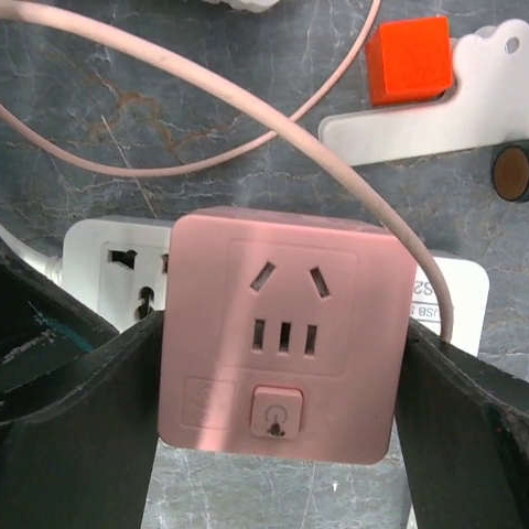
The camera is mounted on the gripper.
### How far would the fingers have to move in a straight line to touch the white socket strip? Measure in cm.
roughly 6.8 cm

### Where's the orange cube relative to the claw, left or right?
I'd say right.

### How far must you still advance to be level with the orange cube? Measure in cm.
8.5 cm.

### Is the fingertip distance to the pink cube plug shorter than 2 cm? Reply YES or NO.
NO

